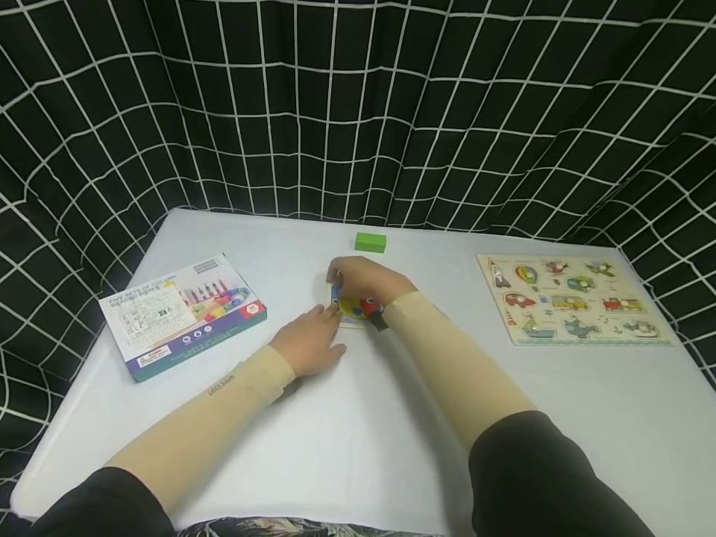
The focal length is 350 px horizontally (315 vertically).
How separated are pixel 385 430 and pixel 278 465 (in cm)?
15.8

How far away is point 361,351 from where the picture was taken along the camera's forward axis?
0.58 m

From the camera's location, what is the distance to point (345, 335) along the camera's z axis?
601mm

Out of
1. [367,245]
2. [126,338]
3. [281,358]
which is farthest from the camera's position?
[367,245]

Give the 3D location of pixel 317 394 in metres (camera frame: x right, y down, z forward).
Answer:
(-0.061, 0.209, 0.529)

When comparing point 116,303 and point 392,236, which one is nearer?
point 116,303

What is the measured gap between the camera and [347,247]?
0.73m

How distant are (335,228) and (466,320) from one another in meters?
0.33

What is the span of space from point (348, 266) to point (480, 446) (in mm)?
323

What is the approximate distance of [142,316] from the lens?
20.89 inches

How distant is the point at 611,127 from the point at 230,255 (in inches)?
27.84

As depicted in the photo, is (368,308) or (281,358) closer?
(281,358)

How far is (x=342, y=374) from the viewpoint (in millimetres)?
552

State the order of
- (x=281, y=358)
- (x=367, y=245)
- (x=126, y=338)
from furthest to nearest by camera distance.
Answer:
(x=367, y=245) > (x=126, y=338) > (x=281, y=358)

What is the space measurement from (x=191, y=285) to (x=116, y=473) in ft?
1.05

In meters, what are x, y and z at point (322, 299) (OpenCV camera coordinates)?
(-0.066, 0.063, 0.643)

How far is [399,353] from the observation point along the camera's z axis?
583mm

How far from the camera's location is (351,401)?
0.53 m

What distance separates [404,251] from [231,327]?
392 millimetres

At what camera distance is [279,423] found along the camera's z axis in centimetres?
49.5

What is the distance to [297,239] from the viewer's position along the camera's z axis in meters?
0.72

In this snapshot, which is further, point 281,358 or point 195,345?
point 195,345

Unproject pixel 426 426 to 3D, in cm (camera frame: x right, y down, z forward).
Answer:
(9.8, 25.3, 52.6)
